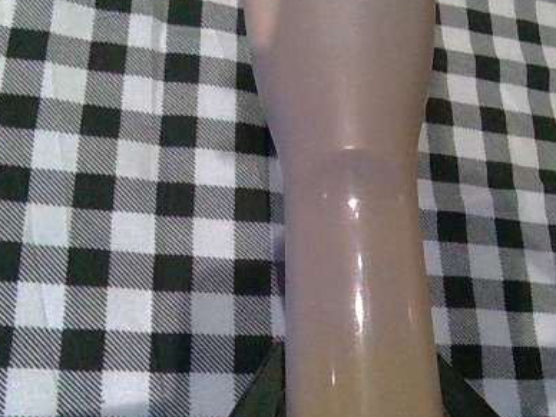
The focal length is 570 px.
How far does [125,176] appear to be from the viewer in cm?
15.3

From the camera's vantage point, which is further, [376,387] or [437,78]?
[437,78]

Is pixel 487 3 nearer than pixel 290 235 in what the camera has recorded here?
No

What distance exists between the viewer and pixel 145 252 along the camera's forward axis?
0.148 metres

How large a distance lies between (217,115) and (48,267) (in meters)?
0.061

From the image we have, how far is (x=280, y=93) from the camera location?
0.327 feet

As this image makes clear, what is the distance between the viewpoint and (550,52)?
0.210 m

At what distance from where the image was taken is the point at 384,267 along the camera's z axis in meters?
0.084

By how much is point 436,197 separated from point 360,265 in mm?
100

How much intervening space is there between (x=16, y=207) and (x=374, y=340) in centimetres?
10.3

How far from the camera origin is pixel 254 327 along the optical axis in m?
0.148

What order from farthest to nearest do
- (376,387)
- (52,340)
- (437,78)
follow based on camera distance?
1. (437,78)
2. (52,340)
3. (376,387)

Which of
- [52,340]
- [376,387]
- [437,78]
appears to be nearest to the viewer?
[376,387]

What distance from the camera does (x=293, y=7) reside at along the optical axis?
0.324 feet

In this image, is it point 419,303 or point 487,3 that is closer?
point 419,303

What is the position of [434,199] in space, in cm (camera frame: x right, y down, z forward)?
(4.9, -0.3, 17.5)

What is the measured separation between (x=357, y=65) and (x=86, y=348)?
92 mm

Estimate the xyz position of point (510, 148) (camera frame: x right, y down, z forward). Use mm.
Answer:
(79, -20, 190)

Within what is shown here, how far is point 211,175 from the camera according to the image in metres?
0.159

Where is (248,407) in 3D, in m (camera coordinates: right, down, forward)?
(-0.004, 0.028, 0.080)

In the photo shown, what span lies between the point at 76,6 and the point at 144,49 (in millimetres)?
22

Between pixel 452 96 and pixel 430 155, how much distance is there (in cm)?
2.5

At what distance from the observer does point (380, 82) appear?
94 millimetres
